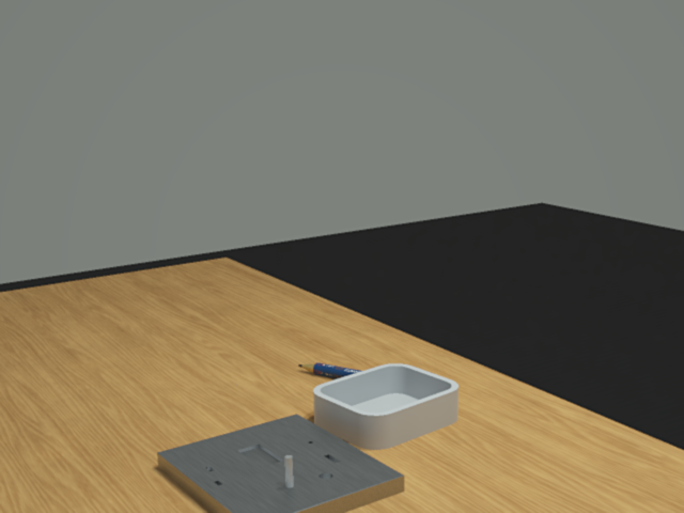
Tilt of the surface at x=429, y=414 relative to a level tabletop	90°
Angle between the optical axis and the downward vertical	77°
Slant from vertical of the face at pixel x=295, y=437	90°
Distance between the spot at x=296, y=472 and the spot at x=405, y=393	24 cm
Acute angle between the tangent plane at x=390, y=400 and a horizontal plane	1°
